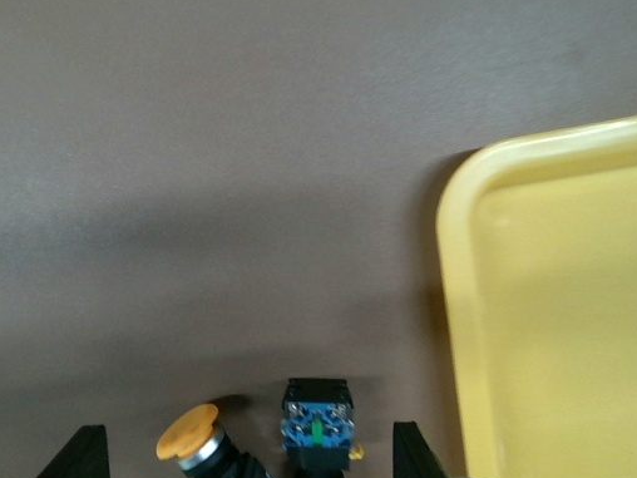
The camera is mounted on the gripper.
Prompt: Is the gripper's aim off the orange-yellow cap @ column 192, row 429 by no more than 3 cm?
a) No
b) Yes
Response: a

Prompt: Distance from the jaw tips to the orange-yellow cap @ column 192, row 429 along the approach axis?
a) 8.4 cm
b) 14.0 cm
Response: a

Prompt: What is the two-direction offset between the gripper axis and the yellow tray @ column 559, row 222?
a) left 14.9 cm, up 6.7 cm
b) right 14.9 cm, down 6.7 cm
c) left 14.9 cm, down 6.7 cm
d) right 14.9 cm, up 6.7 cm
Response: d

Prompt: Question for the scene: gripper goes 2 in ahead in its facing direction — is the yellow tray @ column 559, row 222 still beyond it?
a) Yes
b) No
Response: a

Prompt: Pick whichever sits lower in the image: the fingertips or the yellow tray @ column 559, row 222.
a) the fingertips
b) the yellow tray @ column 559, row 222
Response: a

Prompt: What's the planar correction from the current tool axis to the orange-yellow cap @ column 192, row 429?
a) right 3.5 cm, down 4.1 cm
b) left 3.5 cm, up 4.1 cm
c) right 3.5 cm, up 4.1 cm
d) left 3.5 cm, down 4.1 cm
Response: d

